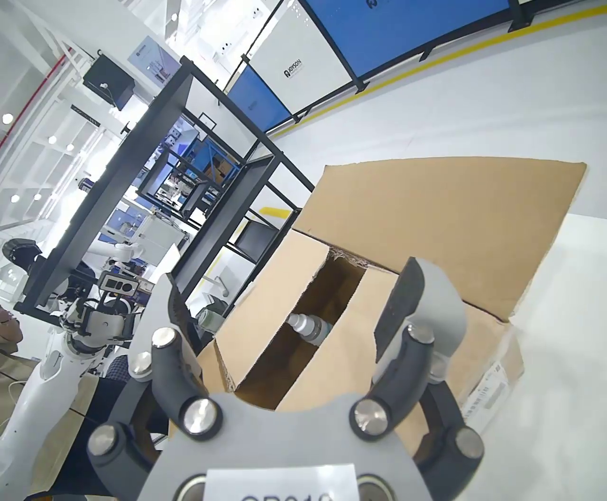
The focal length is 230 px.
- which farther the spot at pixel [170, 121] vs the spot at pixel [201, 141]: The spot at pixel [201, 141].
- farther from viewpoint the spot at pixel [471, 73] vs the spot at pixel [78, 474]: The spot at pixel [471, 73].
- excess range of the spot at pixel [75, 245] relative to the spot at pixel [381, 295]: 383 mm.
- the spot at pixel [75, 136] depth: 3515 mm.
